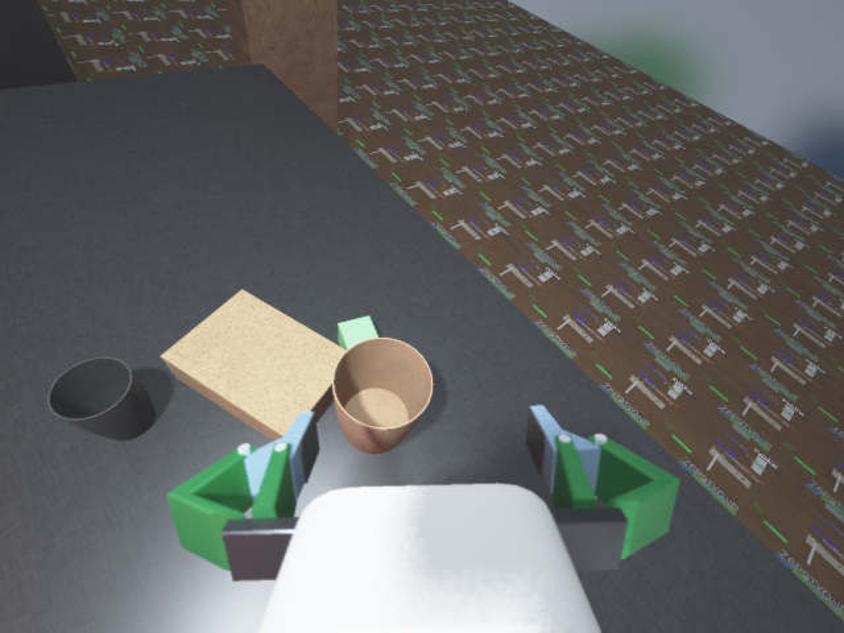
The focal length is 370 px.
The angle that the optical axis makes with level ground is 52°.
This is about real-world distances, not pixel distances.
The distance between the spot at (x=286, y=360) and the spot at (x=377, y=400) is 105 mm.
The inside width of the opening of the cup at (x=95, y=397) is 53 mm.
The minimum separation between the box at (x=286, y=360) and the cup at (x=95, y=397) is 26 mm.
